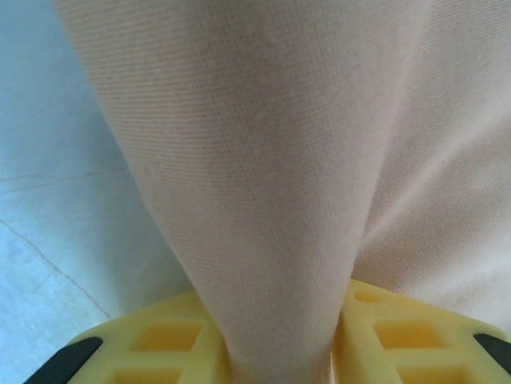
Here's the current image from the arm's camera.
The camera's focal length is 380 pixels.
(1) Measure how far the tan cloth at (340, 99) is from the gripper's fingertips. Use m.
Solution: 0.06 m
